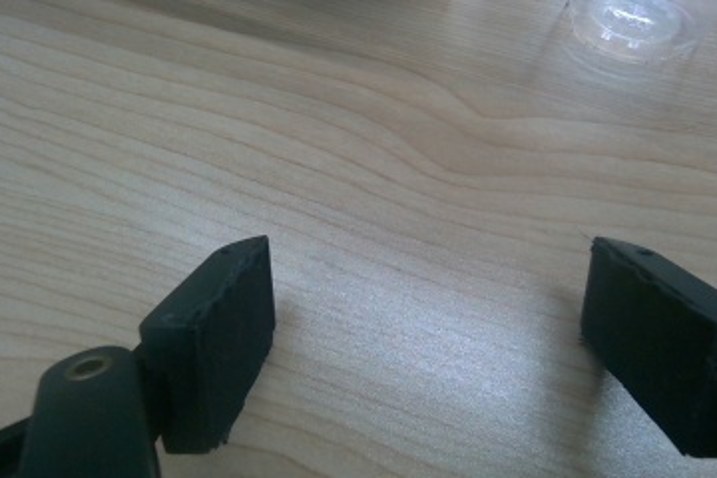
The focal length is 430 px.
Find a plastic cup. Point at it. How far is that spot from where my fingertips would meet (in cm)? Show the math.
Where the fingertips would meet: pixel (425, 263), depth ≈ 11.2 cm
Plastic cup: pixel (646, 32), depth ≈ 15.6 cm
Forward = object depth − fingertip depth = 15.6 − 11.2 = 4.4 cm
Right of the fingertips ≈ 8.3 cm
Down from the fingertips ≈ -8.1 cm
Distance = √(forward² + right² + down²) = √(4.4² + 8.3² + (-8.1)²) = 12.4 cm
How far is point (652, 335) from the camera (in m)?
0.07
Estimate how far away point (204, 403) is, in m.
0.06
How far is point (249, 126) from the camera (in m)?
0.14
